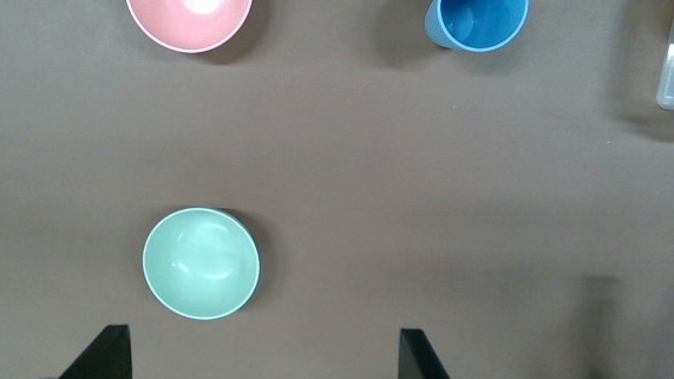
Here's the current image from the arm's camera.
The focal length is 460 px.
[request] Would a gripper starting at the left edge of the image have less or more risk of hitting the blue cup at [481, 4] than one at the right edge?
[reply] less
[request] Which direction, right or left, in the camera's frame, would you tell someone to slide the blue cup so it sits level with the gripper side to side?
[reply] left
[request] If the green bowl at [200, 252] were shoved to the left across the picture, would it head toward the edge or the middle?
[reply] the edge
